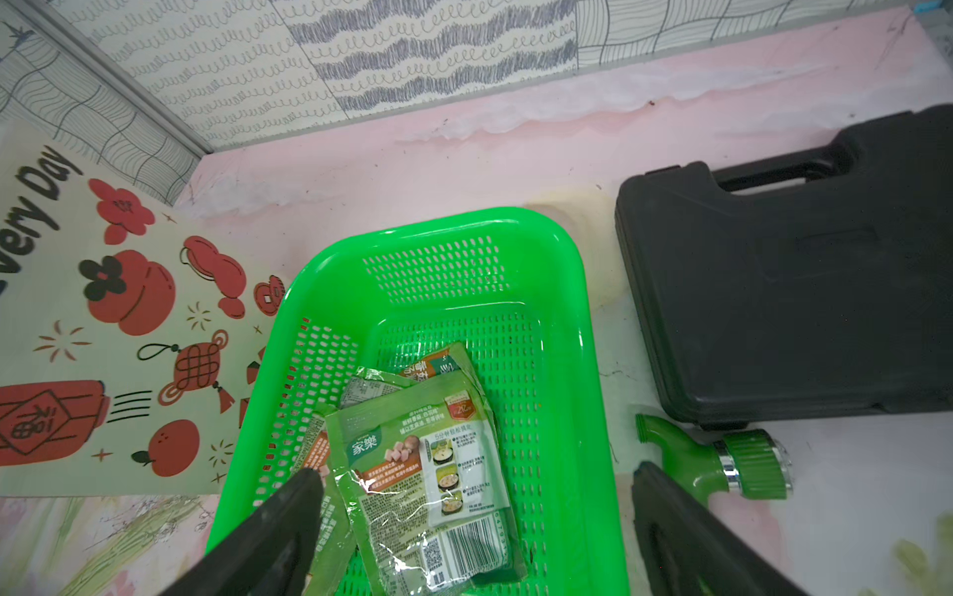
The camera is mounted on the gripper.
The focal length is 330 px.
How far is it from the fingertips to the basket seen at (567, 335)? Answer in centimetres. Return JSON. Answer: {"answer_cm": 14.6}
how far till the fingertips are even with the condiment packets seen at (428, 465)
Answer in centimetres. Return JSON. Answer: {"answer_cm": 11.3}
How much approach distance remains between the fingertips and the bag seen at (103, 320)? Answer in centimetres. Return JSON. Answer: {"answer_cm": 11.6}
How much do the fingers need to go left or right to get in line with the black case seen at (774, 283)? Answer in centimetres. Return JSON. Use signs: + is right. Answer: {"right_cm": 19.8}
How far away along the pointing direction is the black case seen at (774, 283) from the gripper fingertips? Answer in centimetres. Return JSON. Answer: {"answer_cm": 13.8}
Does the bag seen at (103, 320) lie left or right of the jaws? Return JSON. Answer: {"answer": "left"}
